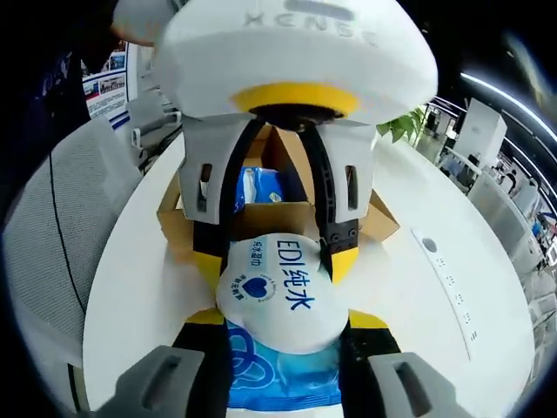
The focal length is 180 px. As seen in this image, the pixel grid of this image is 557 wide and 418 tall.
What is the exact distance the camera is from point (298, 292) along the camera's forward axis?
95 millimetres

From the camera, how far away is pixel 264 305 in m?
0.087

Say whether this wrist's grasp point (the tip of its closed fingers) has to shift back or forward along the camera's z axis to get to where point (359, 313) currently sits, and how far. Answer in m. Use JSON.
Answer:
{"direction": "back", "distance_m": 0.034}

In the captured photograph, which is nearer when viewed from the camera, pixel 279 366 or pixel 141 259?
pixel 279 366

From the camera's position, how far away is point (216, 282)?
118 millimetres

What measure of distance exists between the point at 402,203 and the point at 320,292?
38.4 centimetres

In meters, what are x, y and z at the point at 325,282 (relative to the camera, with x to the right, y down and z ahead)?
(0.023, 0.035, 0.106)

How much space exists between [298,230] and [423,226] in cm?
31.1

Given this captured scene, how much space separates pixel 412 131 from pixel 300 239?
540 mm

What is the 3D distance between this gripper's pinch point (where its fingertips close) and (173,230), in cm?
14.2

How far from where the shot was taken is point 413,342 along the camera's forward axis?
15.7cm

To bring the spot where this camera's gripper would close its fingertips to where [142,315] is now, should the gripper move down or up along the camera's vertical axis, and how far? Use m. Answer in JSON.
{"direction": "down", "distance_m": 0.052}

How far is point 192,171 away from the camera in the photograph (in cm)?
8.4

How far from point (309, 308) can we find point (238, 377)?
0.051 metres

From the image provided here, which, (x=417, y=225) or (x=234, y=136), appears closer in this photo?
(x=234, y=136)

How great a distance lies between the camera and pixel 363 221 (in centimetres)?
20.7

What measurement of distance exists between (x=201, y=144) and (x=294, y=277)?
8.9cm

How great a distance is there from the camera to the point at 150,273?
187 millimetres

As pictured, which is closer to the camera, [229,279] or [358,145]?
[358,145]

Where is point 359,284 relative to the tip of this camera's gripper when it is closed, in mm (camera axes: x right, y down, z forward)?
(83, 23, 90)

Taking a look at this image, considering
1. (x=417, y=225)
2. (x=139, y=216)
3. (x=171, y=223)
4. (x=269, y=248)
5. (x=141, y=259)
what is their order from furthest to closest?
(x=417, y=225), (x=139, y=216), (x=141, y=259), (x=171, y=223), (x=269, y=248)

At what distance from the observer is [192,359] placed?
0.157ft

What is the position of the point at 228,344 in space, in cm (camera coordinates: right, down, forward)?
(-2.8, 5.7, 7.0)

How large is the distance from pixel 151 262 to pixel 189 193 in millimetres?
183

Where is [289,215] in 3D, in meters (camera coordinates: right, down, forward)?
(0.002, -0.008, 0.180)

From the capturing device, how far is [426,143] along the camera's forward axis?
12.200ft

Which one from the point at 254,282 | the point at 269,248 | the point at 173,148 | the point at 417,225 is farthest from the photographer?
the point at 173,148
